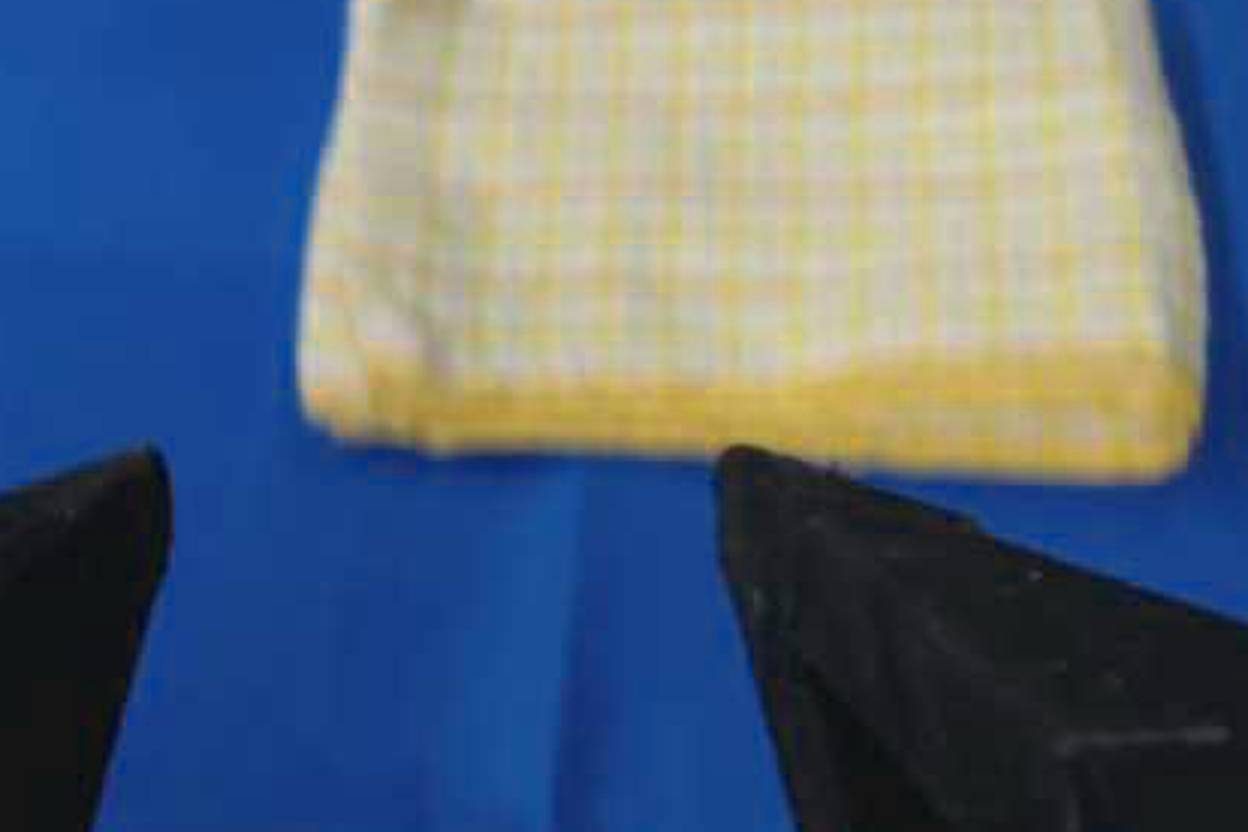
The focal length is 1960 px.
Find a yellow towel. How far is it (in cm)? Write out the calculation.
Location: (667, 194)
Edges: (316, 195), (1190, 207)
Size in pixels = √((1190 - 316)² + (207 - 195)²) = 874 px
Real size ≈ 17.8 cm
Depth = focal length × real size / size in pixels = 1960 × 17.8 / 874 = 39.9 cm
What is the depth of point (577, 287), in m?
0.40
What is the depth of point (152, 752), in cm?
36.1
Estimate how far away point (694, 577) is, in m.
0.37
